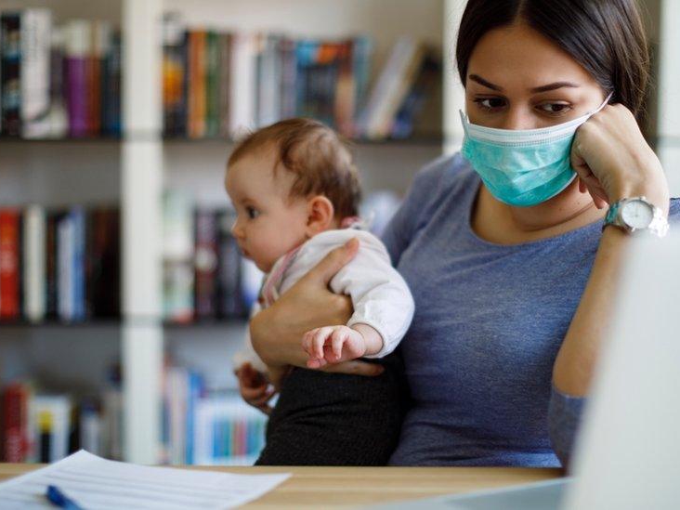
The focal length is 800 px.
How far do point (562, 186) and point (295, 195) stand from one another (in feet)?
1.39

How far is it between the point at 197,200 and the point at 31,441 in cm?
92

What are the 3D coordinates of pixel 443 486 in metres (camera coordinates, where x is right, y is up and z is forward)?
(0.10, -0.21, 0.74)

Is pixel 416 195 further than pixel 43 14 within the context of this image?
No

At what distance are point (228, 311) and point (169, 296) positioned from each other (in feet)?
0.60

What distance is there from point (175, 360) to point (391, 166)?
38.5 inches

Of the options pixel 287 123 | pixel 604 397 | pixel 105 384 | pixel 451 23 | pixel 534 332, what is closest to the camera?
pixel 604 397

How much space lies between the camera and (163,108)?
8.03ft

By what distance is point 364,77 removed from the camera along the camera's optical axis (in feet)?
8.15

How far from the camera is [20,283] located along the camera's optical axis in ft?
8.07

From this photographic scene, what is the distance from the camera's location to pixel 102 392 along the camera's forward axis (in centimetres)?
266

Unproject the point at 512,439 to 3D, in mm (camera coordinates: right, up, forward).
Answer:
(226, -242, 1050)

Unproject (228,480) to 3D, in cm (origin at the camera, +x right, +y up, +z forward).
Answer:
(-10, -21, 76)

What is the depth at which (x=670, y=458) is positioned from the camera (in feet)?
1.59

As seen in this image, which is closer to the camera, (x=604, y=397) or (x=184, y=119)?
(x=604, y=397)

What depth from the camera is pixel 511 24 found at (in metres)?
1.04

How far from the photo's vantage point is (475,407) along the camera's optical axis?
107 cm

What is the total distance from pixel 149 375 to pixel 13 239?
587 millimetres

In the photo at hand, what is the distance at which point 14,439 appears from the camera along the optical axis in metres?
2.45

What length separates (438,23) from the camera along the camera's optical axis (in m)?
2.69

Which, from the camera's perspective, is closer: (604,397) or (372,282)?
(604,397)

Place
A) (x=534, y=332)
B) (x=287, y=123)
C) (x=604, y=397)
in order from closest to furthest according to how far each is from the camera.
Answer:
(x=604, y=397), (x=534, y=332), (x=287, y=123)

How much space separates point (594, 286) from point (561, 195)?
291 millimetres
